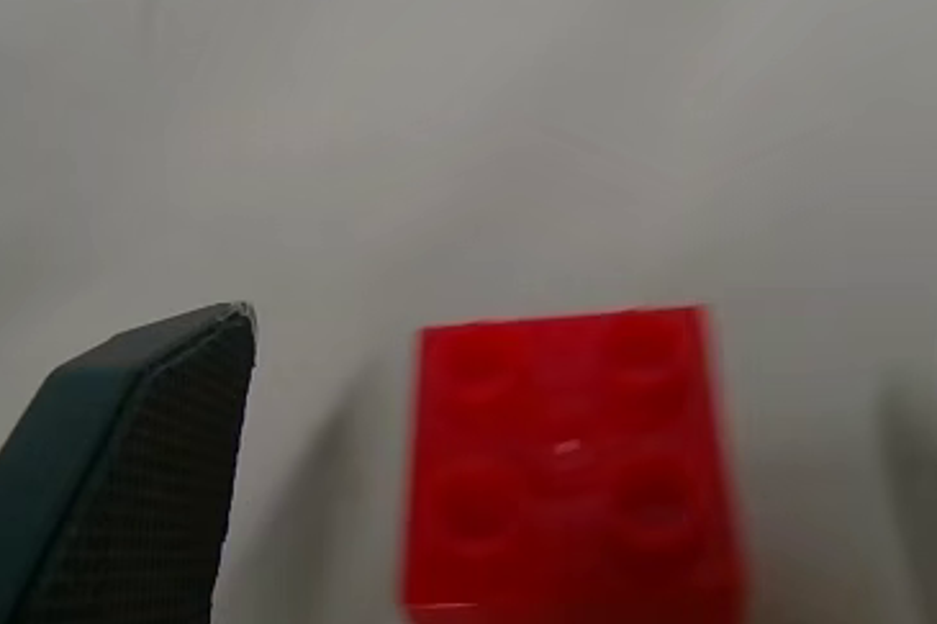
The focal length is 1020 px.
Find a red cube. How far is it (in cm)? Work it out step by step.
Location: (573, 553)
Edges: (410, 521), (733, 513)
Size in pixels = √((733 - 410)² + (521 - 513)²) = 323 px
Actual size ≈ 2.9 cm
Depth = focal length · actual size / size in pixels = 1020 · 2.9 / 323 = 9.2 cm
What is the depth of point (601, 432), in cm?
9.6
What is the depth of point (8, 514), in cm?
6.2
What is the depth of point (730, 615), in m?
0.089
